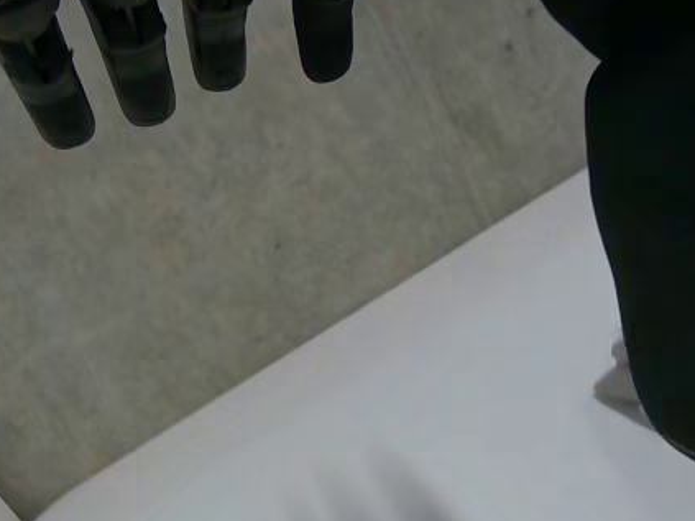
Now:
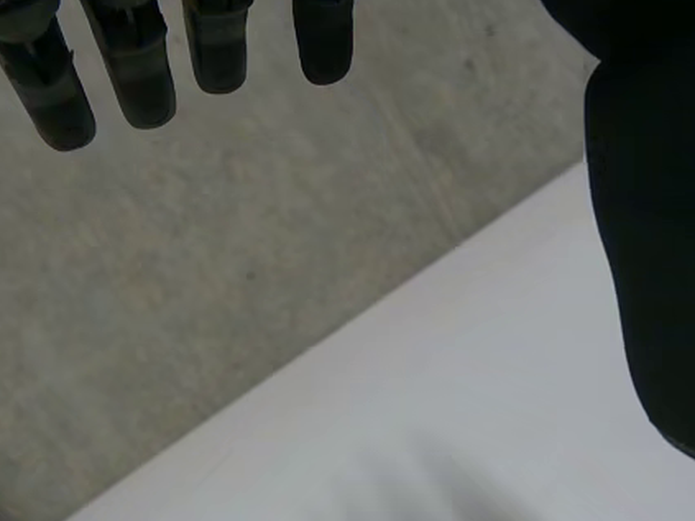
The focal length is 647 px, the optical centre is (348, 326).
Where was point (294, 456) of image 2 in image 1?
[335, 419]
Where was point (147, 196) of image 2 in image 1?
[176, 155]
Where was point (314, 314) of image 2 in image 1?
[339, 290]
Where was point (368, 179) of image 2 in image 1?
[402, 155]
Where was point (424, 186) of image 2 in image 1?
[457, 166]
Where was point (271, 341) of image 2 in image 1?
[294, 314]
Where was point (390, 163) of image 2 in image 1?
[425, 139]
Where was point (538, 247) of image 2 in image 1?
[581, 224]
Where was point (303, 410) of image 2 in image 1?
[336, 378]
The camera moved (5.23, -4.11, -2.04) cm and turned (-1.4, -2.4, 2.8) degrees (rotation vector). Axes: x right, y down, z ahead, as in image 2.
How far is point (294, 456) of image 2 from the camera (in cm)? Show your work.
Match in image 1: (335, 419)
Lens distortion: small
Without the rotation = (335, 419) rotated by (1.4, 2.4, -2.8) degrees = (366, 403)
Parallax in x = 366 - 294 = 72 px
Pixels from centre = 366 - 348 = 18 px
Depth = (focal length * move right - pixels from centre * move ahead) / parallax = (647 * 5.23 - 18 * (-2.04)) / 72 = (3383.81 - (-36.72)) / 72 = 3420.53 / 72 = 47.5 cm
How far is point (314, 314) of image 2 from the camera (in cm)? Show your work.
Match in image 1: (339, 290)
Lens distortion: small
Without the rotation = (339, 290) rotated by (1.4, 2.4, -2.8) degrees = (364, 274)
Parallax in x = 364 - 314 = 50 px
Pixels from centre = 364 - 348 = 16 px
Depth = (focal length * move right - pixels from centre * move ahead) / parallax = (647 * 5.23 - 16 * (-2.04)) / 50 = (3383.81 - (-32.64)) / 50 = 3416.45 / 50 = 68.3 cm
